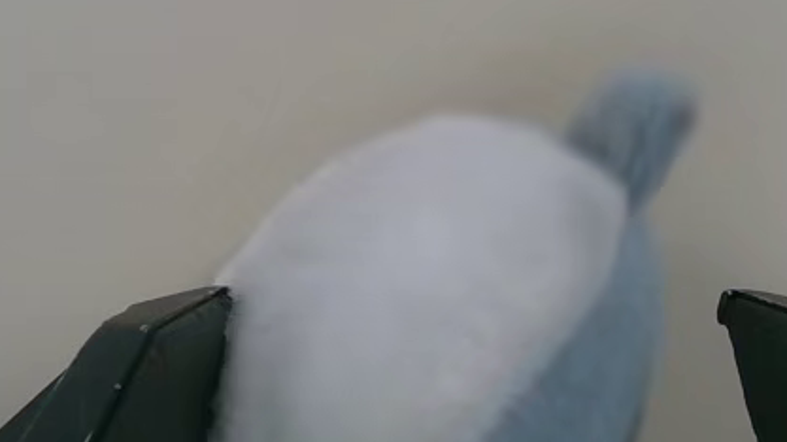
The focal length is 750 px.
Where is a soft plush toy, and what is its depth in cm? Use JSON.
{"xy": [446, 331], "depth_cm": 9.0}
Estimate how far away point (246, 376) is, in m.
0.090
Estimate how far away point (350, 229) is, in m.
0.099
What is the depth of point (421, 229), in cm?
9.8
